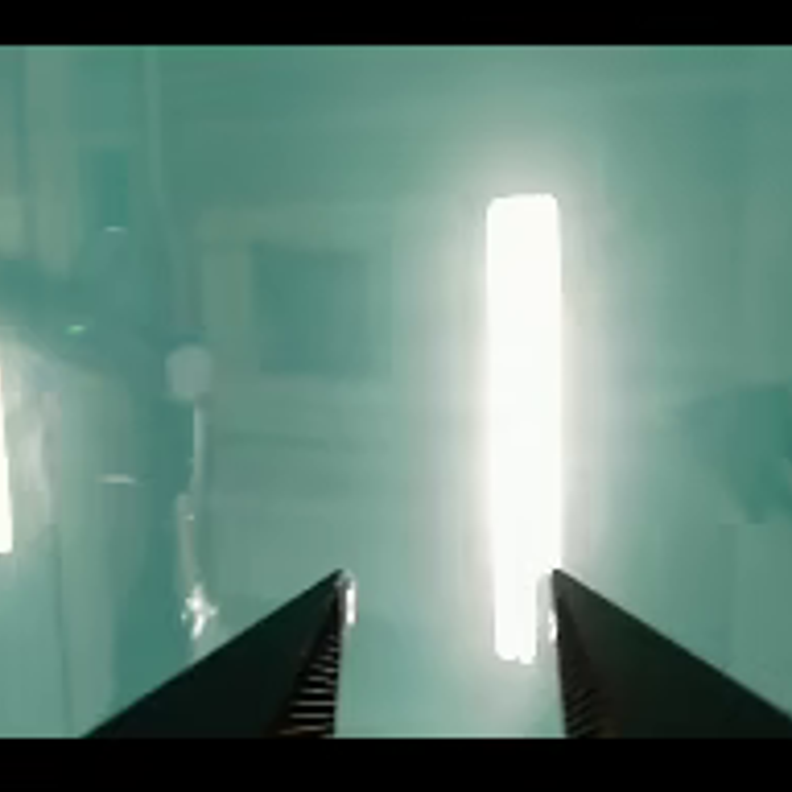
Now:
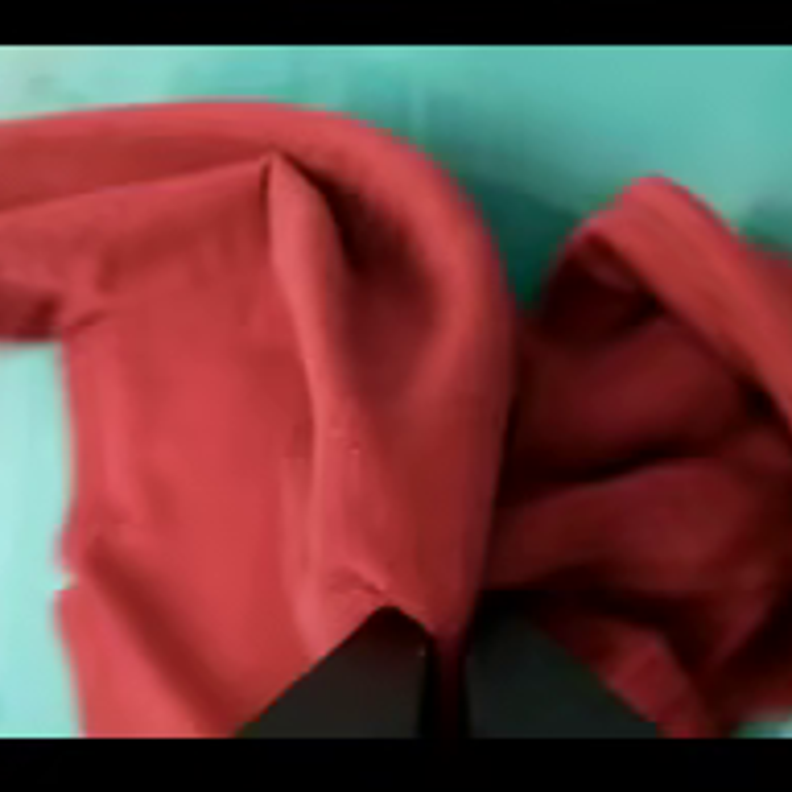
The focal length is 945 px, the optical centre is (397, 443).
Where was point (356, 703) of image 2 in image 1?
on the gripper
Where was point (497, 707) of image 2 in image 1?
on the gripper
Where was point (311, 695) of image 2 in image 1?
on the gripper
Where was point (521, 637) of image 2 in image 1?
on the gripper
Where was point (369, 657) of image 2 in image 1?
on the gripper
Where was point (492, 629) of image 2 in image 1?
on the gripper
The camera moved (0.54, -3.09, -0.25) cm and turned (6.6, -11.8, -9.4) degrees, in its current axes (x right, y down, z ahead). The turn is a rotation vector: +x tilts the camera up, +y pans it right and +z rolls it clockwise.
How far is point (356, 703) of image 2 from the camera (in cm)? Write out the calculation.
Same point in image 1: it moves with the camera, so can't triangulate
Depth by eye: about 11.3 cm
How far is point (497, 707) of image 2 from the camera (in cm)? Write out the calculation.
Same point in image 1: it moves with the camera, so can't triangulate
Depth by eye: about 11.1 cm
